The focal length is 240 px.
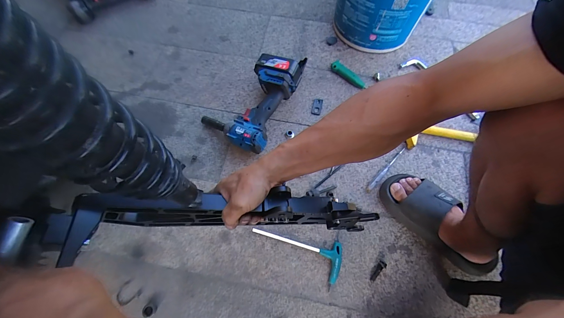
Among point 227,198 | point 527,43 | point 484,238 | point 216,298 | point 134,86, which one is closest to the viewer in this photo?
point 527,43

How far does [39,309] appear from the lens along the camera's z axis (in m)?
0.191

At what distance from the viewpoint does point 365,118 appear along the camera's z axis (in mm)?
299

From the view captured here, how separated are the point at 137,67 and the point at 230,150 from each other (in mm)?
388

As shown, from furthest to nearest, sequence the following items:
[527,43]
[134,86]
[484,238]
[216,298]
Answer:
[134,86], [216,298], [484,238], [527,43]

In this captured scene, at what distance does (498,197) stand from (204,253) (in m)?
0.512

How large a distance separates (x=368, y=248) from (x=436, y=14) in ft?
2.563

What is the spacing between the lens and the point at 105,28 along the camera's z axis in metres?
0.739

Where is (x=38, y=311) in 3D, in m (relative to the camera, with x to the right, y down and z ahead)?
(-0.191, 0.120, 0.190)

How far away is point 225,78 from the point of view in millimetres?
707

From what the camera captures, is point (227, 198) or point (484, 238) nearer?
point (227, 198)

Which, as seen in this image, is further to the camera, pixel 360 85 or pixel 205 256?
pixel 360 85

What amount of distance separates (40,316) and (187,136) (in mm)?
486

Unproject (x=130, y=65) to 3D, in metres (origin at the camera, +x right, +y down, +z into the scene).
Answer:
(-0.441, -0.271, 0.703)

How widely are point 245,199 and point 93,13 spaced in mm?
840

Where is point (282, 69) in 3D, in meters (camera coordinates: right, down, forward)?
(0.001, -0.222, 0.600)

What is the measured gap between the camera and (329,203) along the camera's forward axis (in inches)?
15.47

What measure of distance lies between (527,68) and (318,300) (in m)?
0.482

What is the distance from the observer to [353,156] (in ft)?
1.074

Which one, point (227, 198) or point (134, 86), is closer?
point (227, 198)

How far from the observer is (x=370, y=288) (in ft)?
1.639

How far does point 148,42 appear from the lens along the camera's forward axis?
0.747m

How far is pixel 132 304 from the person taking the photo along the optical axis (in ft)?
1.585
